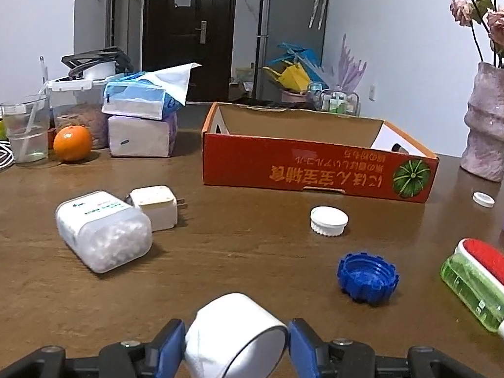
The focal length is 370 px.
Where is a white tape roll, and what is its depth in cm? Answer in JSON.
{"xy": [235, 344], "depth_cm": 13.1}
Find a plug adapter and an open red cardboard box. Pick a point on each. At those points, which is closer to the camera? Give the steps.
Plug adapter: pixel (155, 204), depth ≈ 35.4 cm
Open red cardboard box: pixel (318, 155), depth ≈ 44.9 cm
Compare the depths: 35.4 < 44.9
Closer: plug adapter
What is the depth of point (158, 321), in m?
0.261
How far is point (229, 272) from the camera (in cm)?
31.9
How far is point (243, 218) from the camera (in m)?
0.403
